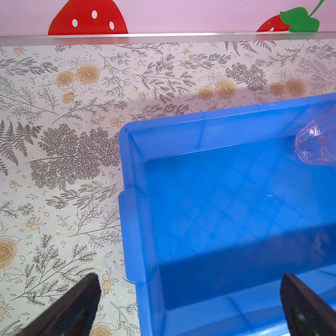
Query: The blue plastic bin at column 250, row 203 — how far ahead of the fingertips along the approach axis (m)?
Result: 0.197
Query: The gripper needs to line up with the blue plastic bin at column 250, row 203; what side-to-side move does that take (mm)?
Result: 101 right
